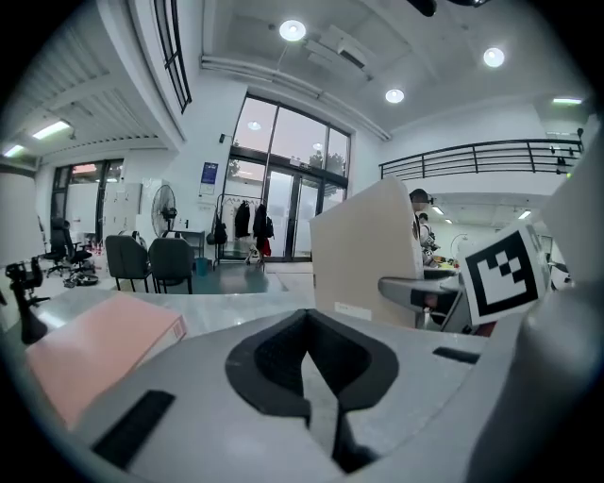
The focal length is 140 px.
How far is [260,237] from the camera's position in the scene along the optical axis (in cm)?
297.7

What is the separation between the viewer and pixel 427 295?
0.385 ft

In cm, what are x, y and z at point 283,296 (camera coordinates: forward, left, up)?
(55.5, 8.0, -23.5)

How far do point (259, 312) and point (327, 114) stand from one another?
5043 millimetres

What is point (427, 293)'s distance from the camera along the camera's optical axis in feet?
0.38

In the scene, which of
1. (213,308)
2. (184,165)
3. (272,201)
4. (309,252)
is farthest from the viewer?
(309,252)

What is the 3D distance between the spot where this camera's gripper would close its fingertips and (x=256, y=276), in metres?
2.73

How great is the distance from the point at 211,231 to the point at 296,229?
2.09 metres

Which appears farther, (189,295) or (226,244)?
(226,244)

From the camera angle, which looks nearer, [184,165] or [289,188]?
[184,165]

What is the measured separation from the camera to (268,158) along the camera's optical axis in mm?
3191

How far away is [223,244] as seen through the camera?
3.03 meters

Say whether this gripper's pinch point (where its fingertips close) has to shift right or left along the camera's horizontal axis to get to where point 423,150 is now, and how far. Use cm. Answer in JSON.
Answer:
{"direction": "right", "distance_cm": 363.7}

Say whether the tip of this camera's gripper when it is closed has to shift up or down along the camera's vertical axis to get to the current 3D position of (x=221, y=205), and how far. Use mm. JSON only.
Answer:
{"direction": "up", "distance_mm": 780}

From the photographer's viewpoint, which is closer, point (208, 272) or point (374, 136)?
point (208, 272)

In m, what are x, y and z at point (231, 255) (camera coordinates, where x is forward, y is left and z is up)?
(3.162, 1.695, -0.382)

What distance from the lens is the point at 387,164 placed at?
4.32 meters

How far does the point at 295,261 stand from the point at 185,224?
2820 mm

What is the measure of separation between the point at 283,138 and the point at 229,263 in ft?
11.44

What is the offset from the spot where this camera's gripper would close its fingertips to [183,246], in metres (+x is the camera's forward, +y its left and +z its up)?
(0.954, 1.086, -0.015)

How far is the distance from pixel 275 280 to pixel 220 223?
1.62 meters

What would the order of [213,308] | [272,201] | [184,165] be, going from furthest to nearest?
1. [272,201]
2. [184,165]
3. [213,308]

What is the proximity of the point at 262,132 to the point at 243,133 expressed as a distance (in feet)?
1.66

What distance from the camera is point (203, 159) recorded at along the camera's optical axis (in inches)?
93.98

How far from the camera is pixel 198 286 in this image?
1815 mm

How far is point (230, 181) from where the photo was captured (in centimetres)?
295.5

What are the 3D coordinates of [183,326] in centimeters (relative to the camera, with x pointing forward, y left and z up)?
(25.3, 29.1, -21.4)
